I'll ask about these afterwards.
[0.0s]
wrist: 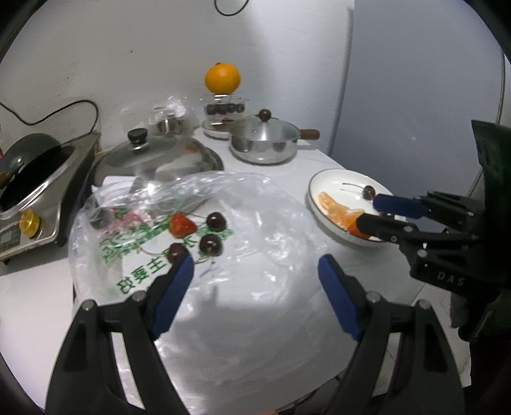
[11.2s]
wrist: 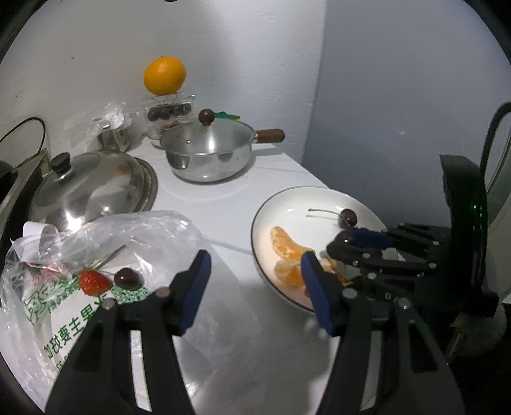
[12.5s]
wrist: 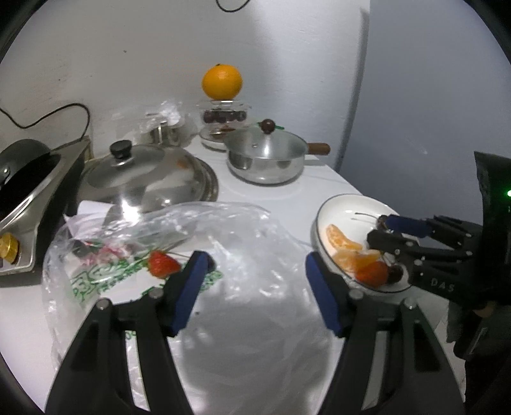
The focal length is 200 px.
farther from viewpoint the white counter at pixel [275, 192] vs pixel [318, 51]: pixel [318, 51]
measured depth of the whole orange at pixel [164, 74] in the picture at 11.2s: 29 cm
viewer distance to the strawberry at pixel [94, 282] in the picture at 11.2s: 15 cm
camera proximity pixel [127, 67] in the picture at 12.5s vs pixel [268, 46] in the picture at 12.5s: pixel [127, 67] in the picture at 12.5s
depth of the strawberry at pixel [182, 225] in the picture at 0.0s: 24 cm
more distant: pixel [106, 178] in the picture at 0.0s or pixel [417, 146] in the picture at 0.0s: pixel [417, 146] in the picture at 0.0s
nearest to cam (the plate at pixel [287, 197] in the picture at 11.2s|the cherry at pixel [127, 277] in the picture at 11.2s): the cherry
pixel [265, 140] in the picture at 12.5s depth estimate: 35 cm
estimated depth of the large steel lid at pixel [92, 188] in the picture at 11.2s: 21 cm
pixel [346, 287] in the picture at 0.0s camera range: 8 cm
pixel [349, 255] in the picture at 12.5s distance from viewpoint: 20 cm
